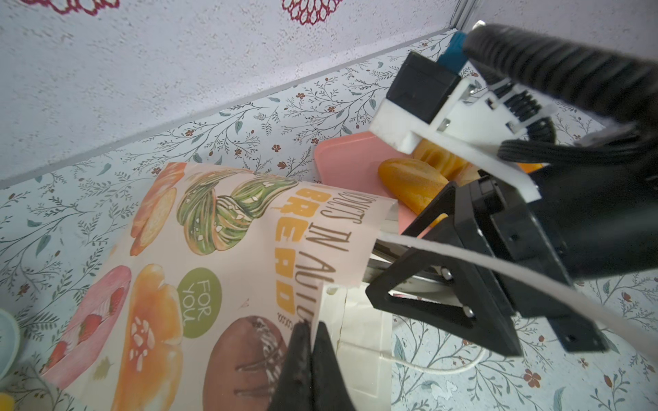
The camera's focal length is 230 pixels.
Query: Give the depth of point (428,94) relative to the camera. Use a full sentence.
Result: Point (428,94) appears at a camera distance of 5.0 inches.
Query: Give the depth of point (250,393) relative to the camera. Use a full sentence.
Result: Point (250,393) appears at a camera distance of 4.3 inches.
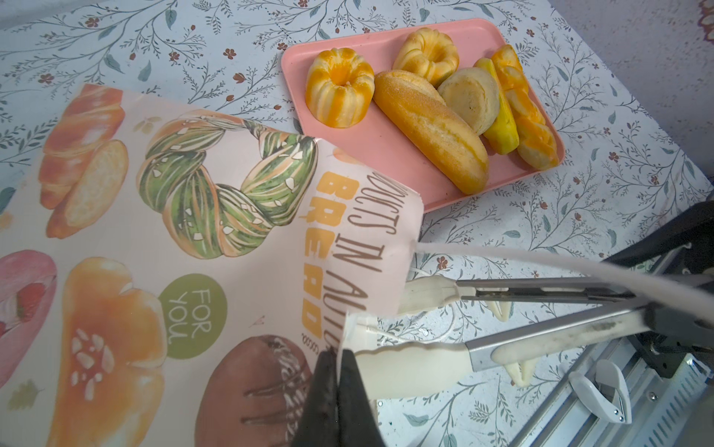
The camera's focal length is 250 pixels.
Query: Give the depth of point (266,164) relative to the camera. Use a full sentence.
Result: Point (266,164) appears at a camera distance of 6.0 inches.
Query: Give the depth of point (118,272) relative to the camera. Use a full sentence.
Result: Point (118,272) appears at a camera distance of 5.4 inches.
